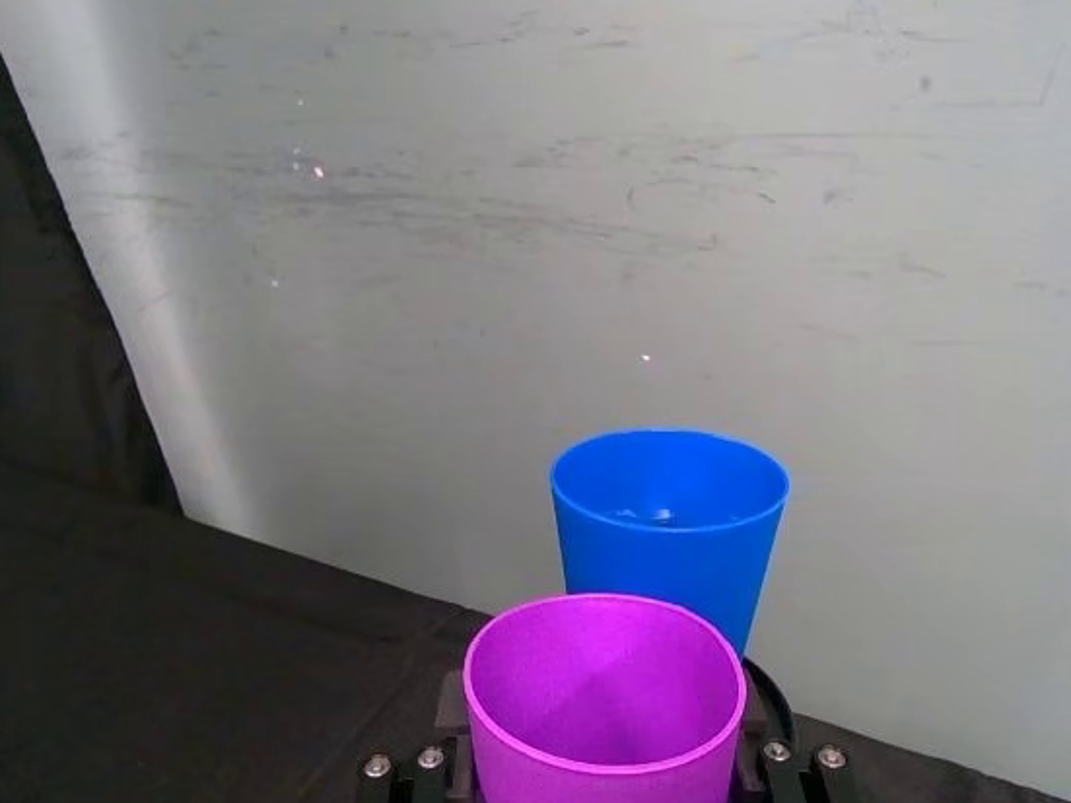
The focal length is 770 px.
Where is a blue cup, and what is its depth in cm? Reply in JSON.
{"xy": [673, 549], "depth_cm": 18.2}
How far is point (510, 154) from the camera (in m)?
0.615
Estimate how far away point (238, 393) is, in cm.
90.9
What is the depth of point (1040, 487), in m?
0.548
